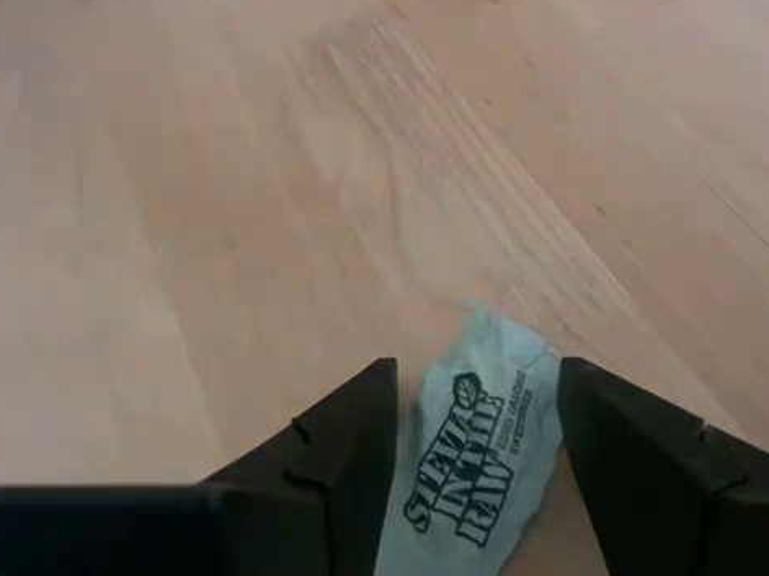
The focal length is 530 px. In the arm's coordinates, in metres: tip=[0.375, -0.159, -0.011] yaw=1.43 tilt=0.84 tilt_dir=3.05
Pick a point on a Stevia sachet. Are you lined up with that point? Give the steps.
Stevia sachet: pixel (475, 452)
Where the gripper would land if it went straight down: (476, 378)
Offset right in the image ~ -0.001 m
Offset up in the image ~ -0.014 m
Image right, in the arm's axes = (cos(yaw), sin(yaw)) = (cos(1.43), sin(1.43)) = (0.140, 0.990)
Image up, in the arm's axes = (-sin(yaw), cos(yaw)) = (-0.990, 0.140)
Move = offset right * image right + offset up * image up = -0.001 * (0.140, 0.990) + (-0.014) * (-0.990, 0.140) = (0.014, -0.003) m
Target = tip + move = (0.375, -0.159) + (0.014, -0.003) = (0.389, -0.162) m
Length of the move = sqrt(0.014**2 + (-0.003)**2) = 0.014 m
Lined up (within 0.02 m)? 0.014 < 0.02, so yes
